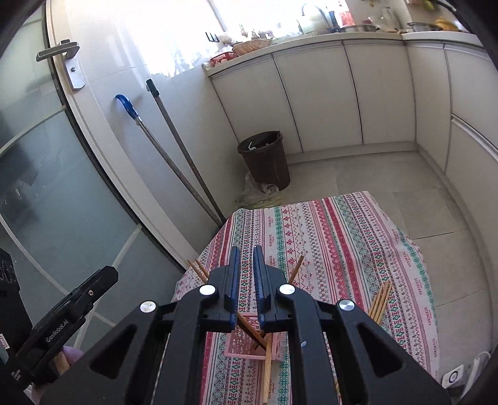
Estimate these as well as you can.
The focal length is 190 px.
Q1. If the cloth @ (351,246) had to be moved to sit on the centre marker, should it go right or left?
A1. left

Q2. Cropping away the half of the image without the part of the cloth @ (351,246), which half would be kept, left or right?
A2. right

